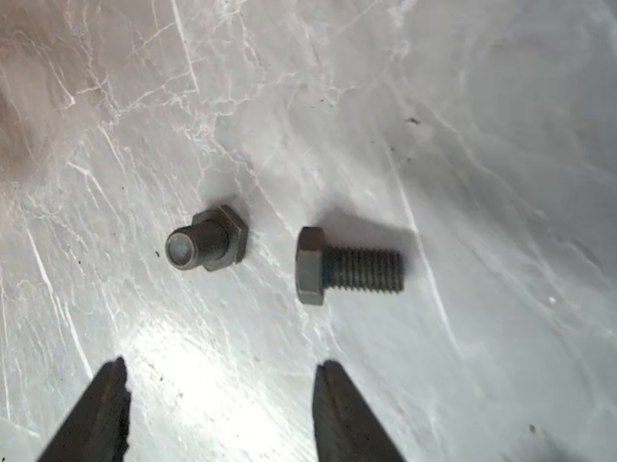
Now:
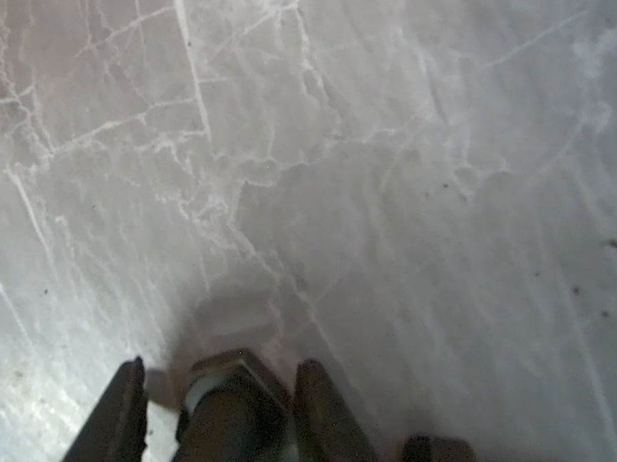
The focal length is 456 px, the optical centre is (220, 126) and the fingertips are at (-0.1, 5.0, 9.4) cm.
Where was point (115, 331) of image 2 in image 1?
[158, 204]
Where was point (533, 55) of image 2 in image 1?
[367, 18]
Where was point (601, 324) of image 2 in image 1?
[406, 165]
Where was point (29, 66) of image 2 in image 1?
[104, 67]
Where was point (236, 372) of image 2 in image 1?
[216, 213]
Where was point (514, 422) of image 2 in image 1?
[362, 224]
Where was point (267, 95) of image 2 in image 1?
[226, 64]
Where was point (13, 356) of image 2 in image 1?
[110, 224]
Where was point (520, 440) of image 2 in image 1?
[365, 232]
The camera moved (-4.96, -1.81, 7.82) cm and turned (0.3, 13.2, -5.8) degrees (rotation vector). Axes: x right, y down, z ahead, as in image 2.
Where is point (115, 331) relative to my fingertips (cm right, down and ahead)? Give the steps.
Match in image 1: (158, 204)
Lens distortion: small
Corrected for the turn = (158, 204) rotated by (-0.3, -13.2, 5.8) degrees = (37, 199)
Shift in y = 199 − 331 = -132 px
Pixels from centre = 199 − 126 = 73 px
Depth = (focal length × move down − pixels from centre × move ahead) / shift = (456 × (-1.81) − 73 × 7.82) / (-132) = (-825.36 − 570.86) / (-132) = -1396.22 / (-132) = 10.6 cm
Right of the camera ≈ -2.4 cm
Down from the camera ≈ 4.5 cm
Offset = (right, down, depth) − fingertips = (-2.4, 4.5, 10.6) − (-0.1, 5.0, 9.4) = (-2.3, -0.5, 1.2) cm
Between the fingers? maybe
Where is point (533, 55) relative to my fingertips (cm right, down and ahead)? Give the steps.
Match in image 1: (367, 18)
Lens distortion: small
Corrected for the turn = (367, 18) rotated by (-0.3, -13.2, 5.8) degrees = (267, 35)
Shift in x = 267 − 533 = -266 px
Pixels from centre = 267 − 220 = 47 px
Depth = (focal length × move right − pixels from centre × move ahead) / shift = (456 × (-4.96) − 47 × 7.82) / (-266) = (-2261.76 − 367.54) / (-266) = -2629.3 / (-266) = 9.9 cm
Right of the camera = (x − centre x) × depth / focal length = (533 − 220) × 9.9 / 456 = 6.8 cm
Down from the camera = (y − centre y) × depth / focal length = (55 − 126) × 9.9 / 456 = -1.5 cm
Offset = (right, down, depth) − fingertips = (6.8, -1.5, 9.9) − (-0.1, 5.0, 9.4) = (6.9, -6.5, 0.5) cm
Between the fingers? no
